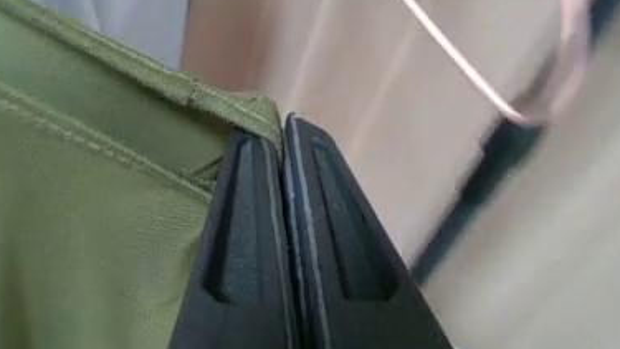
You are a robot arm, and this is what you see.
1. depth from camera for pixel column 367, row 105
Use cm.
71.5
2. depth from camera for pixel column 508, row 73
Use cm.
64.9
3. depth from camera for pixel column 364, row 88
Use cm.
70.0
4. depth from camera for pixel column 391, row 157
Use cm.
75.8
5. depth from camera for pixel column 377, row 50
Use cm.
66.3
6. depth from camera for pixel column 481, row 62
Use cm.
64.5
